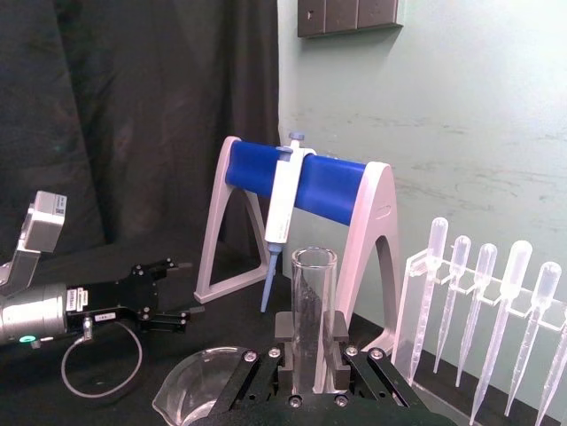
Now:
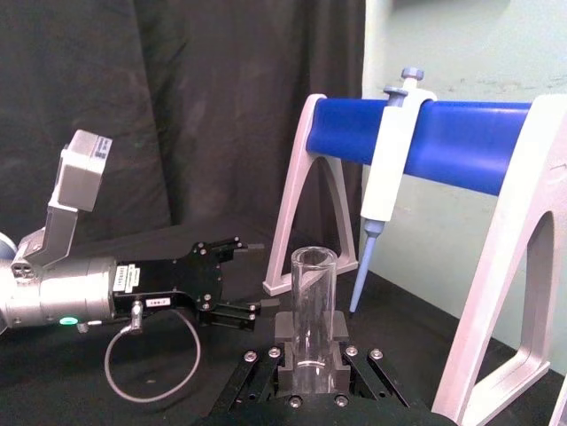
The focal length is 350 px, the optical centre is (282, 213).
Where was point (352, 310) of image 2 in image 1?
[262, 311]
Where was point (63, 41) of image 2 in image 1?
out of view
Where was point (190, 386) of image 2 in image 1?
[133, 383]
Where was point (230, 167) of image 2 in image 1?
[161, 188]
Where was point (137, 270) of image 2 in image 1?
[85, 292]
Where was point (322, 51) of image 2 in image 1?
[242, 85]
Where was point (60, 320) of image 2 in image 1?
[20, 339]
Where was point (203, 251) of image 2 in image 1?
[141, 272]
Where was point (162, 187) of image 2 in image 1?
[95, 210]
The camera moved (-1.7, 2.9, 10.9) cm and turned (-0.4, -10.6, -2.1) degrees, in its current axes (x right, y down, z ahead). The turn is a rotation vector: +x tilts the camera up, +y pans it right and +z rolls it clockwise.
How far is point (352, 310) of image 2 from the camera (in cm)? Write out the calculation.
Same point in image 1: (262, 311)
Lens distortion: small
With the camera's turn undone = (262, 311) rotated by (0.4, 10.6, 2.1) degrees = (323, 309)
Shift in x = 323 - 352 = -29 px
Pixels from centre = 323 - 282 = 41 px
Depth = (focal length * move right - pixels from centre * move ahead) / shift = (350 * (-1.7) - 41 * 10.9) / (-29) = (-595 - 446.9) / (-29) = -1041.9 / (-29) = 35.9 cm
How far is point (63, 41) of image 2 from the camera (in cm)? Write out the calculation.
Same point in image 1: out of view, so can't triangulate
Depth: about 56.5 cm
